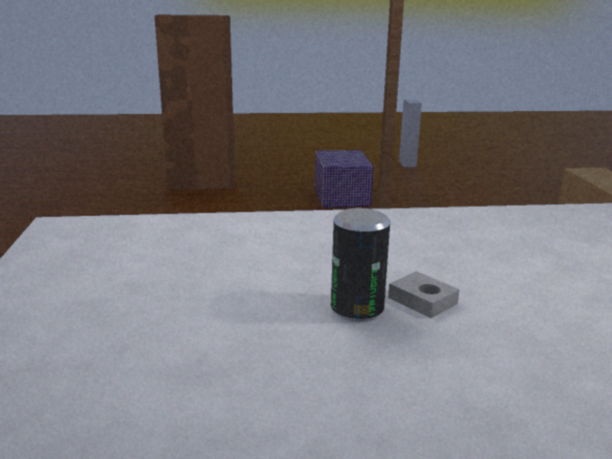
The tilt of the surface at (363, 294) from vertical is 0°.
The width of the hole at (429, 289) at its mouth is 2.8 cm.
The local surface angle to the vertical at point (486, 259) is 90°.
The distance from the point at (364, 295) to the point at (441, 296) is 10.1 cm.
